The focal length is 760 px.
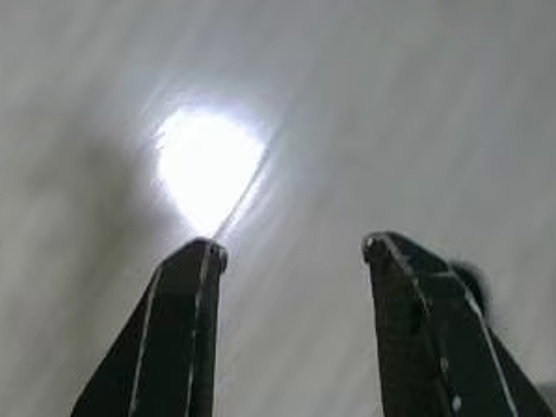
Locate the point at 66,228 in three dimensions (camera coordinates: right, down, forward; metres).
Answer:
(-0.171, 0.015, 0.608)

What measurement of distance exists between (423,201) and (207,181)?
0.183m

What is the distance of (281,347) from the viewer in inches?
23.92

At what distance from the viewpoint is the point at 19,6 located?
0.647 meters

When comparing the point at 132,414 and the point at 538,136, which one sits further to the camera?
the point at 538,136

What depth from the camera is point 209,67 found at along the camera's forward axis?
0.650 m

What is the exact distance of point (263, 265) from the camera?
0.625 meters

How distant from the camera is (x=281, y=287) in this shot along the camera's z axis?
2.022 ft

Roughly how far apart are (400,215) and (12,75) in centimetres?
35.4

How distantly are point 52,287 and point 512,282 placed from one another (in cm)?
38.2

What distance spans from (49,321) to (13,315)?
0.091 ft

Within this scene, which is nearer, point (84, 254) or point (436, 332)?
point (436, 332)

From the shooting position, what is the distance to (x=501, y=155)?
667mm

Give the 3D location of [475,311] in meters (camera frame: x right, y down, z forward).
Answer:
(0.023, 0.012, 0.089)

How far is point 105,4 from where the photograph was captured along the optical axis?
0.655 m

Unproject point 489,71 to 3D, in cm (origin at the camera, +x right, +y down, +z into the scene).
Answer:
(18.8, -12.2, 67.3)

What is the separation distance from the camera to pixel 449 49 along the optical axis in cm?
67.4

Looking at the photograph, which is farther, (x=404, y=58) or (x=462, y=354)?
(x=404, y=58)

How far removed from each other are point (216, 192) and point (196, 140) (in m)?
0.047

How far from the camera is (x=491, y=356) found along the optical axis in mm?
82
